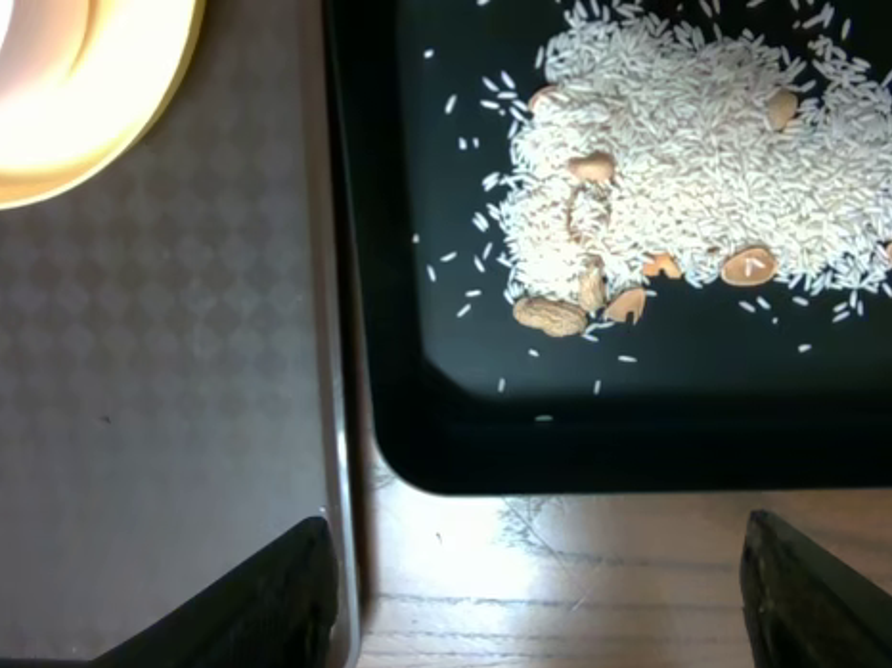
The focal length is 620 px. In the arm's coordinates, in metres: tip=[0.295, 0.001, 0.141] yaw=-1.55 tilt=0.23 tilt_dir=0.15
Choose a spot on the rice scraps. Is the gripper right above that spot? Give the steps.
Rice scraps: at (724, 173)
Where the gripper would land: (540, 355)
Offset right in the picture ≈ 0.064 m
Offset up in the picture ≈ 0.069 m
Picture right, in the arm's axes = (cos(yaw), sin(yaw)) = (cos(-1.55), sin(-1.55)) = (0.021, -1.000)
Picture up, in the arm's axes = (-sin(yaw), cos(yaw)) = (1.000, 0.021)
Move = offset right · picture right + offset up · picture up = 0.064 · (0.021, -1.000) + 0.069 · (1.000, 0.021) = (0.070, -0.063) m
New position = tip + move = (0.295, 0.001) + (0.070, -0.063) = (0.365, -0.062) m
Length of the move = √(0.070² + (-0.063)²) = 0.094 m
Lined up (within 0.02 m)? 0.094 ≥ 0.02, so no
